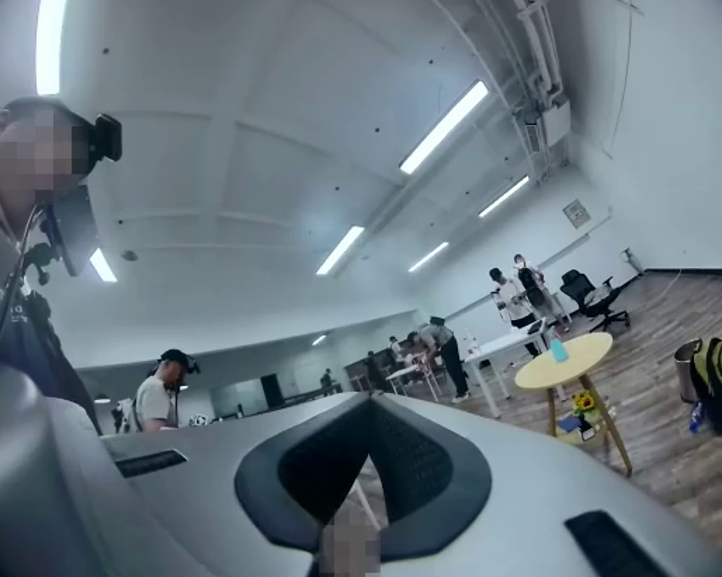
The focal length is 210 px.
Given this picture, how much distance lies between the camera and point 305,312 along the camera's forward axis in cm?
491.4

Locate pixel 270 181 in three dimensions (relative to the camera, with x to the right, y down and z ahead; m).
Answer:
(-1.410, -1.644, 2.934)

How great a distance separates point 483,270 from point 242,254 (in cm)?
635.7

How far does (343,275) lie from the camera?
6020 millimetres

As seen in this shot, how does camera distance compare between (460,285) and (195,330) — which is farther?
(460,285)

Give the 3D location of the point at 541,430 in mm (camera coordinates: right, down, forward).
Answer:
(1669, 1342, 1394)

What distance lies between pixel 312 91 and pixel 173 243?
11.390ft

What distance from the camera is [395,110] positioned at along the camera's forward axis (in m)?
2.43

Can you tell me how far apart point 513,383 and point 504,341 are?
51.04 inches

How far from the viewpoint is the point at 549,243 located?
4.31 metres

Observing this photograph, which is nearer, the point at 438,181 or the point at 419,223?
the point at 438,181

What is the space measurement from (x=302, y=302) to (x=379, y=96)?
169.29 inches

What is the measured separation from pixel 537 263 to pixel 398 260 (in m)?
3.97

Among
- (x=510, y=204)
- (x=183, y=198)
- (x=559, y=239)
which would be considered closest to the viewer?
(x=183, y=198)

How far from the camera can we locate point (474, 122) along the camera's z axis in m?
2.59

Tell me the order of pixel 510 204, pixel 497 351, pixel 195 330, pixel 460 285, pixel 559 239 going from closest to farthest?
pixel 497 351
pixel 195 330
pixel 559 239
pixel 510 204
pixel 460 285

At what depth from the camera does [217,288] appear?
3870mm

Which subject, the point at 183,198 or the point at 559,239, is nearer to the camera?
the point at 183,198

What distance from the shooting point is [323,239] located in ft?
15.13

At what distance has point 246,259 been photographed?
4.33m

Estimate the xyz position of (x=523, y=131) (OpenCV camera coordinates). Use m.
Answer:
(2.798, -2.718, 2.580)

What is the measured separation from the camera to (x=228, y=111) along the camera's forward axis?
1.82m

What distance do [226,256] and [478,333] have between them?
7048 millimetres
